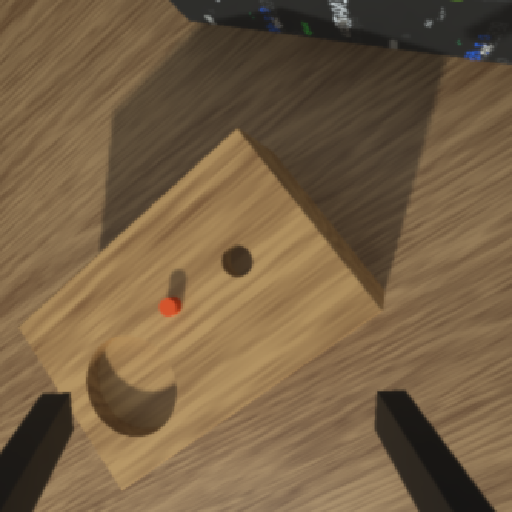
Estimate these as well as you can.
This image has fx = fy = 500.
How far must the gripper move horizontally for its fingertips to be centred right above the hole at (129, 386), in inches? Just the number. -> 2.5
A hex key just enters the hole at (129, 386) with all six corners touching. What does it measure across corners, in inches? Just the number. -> 1.8
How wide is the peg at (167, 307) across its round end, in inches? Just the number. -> 0.3
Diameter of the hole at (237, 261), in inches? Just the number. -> 0.5
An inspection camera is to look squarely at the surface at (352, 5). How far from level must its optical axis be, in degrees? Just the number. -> 0
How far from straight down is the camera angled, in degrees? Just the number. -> 15
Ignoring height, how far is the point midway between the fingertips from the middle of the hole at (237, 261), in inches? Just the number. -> 1.8
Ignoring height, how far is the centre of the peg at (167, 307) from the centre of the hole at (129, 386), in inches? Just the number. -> 1.7
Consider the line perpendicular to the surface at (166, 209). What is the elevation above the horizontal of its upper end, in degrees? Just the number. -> 90
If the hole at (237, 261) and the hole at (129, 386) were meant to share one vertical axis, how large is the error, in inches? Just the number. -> 3.0
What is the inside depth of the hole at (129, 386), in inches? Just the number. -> 0.4
